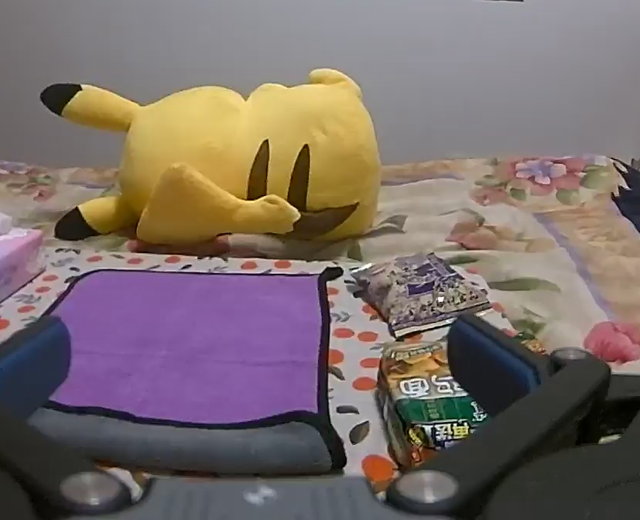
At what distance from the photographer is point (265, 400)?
1.488ft

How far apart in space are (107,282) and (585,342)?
54.0cm

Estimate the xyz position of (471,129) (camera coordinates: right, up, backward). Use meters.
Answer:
(0.510, 0.421, -1.829)

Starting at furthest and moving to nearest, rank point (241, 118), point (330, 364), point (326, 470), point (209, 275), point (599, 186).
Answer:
point (599, 186), point (241, 118), point (209, 275), point (330, 364), point (326, 470)

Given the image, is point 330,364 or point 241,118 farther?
point 241,118

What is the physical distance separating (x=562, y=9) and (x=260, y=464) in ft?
5.927

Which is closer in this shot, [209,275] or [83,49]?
[209,275]

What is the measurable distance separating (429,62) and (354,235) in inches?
44.41

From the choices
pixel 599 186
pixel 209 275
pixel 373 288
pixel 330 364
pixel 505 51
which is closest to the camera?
pixel 330 364

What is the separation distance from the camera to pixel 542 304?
0.629 metres

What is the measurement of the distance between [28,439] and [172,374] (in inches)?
17.04

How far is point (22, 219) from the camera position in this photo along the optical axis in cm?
90.5

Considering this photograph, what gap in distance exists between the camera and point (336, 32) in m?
1.728

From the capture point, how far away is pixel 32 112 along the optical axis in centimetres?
187.2

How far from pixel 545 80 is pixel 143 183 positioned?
147.9 centimetres

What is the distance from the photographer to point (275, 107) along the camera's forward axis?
0.801m

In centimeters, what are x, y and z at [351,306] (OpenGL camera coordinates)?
(3.4, -5.1, -61.9)

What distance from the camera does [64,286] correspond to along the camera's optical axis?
639mm

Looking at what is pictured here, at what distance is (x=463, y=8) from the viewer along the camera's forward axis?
1.675 meters

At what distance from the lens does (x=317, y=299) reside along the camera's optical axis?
62.4 cm

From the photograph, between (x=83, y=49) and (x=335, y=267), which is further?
(x=83, y=49)

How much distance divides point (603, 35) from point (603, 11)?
0.270 feet

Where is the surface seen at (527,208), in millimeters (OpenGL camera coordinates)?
(366, 82, -961)
